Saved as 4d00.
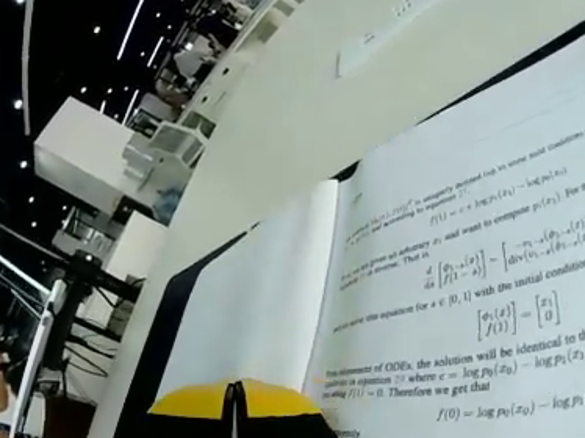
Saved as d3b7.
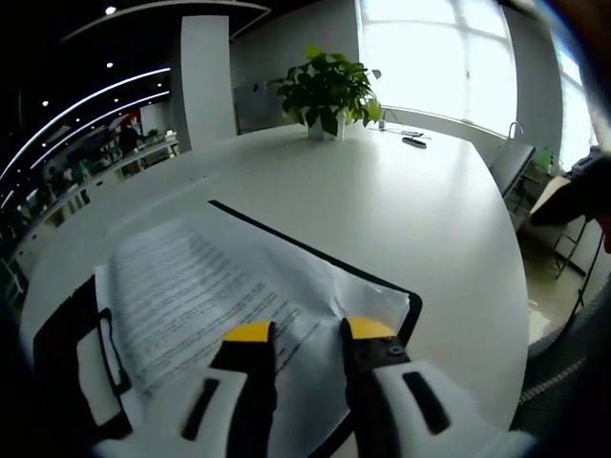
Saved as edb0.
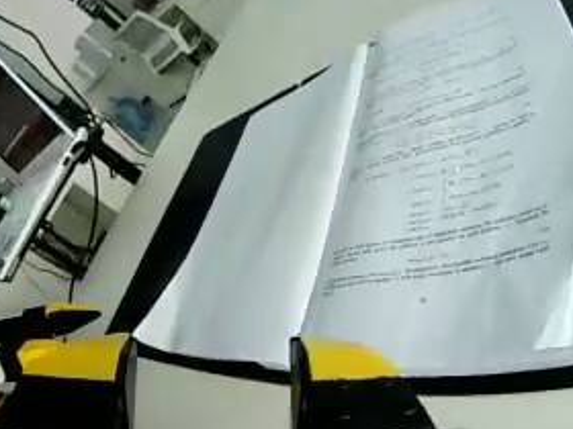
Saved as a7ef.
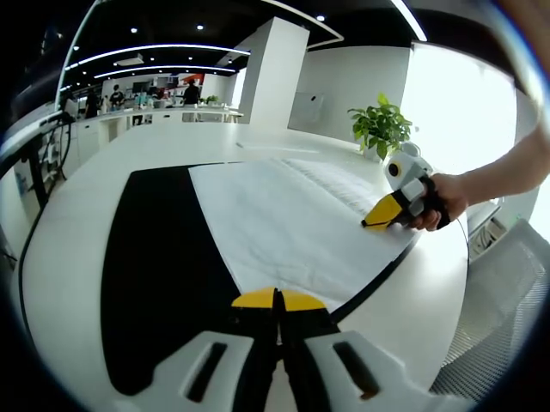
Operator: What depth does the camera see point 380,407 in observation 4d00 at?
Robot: Approx. 0.073 m.
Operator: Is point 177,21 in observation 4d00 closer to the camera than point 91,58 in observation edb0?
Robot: No.
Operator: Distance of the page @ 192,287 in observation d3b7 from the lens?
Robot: Approx. 0.144 m.
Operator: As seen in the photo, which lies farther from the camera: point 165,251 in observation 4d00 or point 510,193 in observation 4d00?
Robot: Point 165,251 in observation 4d00.
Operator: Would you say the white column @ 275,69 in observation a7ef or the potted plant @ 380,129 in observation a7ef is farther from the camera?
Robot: The white column.
